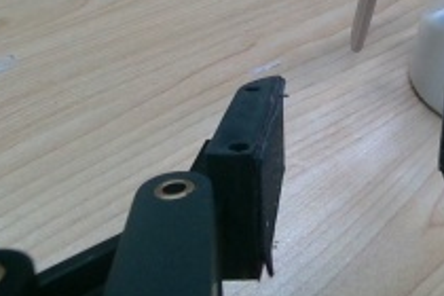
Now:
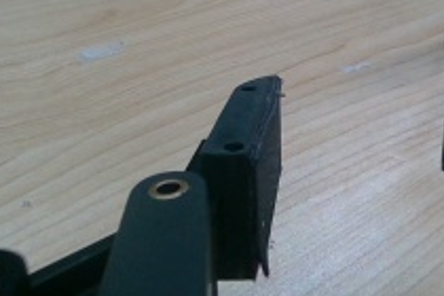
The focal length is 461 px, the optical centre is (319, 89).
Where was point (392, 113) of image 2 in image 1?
[300, 115]
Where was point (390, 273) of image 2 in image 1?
[286, 291]
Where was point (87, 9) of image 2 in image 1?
out of view
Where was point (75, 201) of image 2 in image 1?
out of view
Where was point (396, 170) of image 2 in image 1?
[300, 177]
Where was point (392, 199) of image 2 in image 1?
[294, 210]
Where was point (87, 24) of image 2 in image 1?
out of view
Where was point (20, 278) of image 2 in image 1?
on the gripper
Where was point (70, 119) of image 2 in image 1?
out of view
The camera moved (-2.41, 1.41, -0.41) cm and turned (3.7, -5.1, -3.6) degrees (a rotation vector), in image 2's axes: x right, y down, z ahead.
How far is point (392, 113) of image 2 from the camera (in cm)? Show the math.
Same point in image 1: (300, 115)
Lens distortion: small
Without the rotation = (300, 115) rotated by (-3.7, 5.1, 3.6) degrees = (339, 145)
Parallax in x = 339 - 392 = -53 px
Pixels from centre = 339 - 319 = 20 px
Depth = (focal length · move right - pixels from centre · move ahead) / parallax = (461 · (-2.41) - 20 · (-0.41)) / (-53) = (-1111.01 - (-8.2)) / (-53) = -1102.81 / (-53) = 20.8 cm
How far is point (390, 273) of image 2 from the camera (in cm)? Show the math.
Same point in image 1: (286, 291)
Lens distortion: small
Without the rotation = (286, 291) rotated by (-3.7, 5.1, 3.6) degrees = (313, 325)
Parallax in x = 313 - 390 = -77 px
Pixels from centre = 313 - 319 = -6 px
Depth = (focal length · move right - pixels from centre · move ahead) / parallax = (461 · (-2.41) - (-6) · (-0.41)) / (-77) = (-1111.01 - 2.46) / (-77) = -1113.47 / (-77) = 14.5 cm
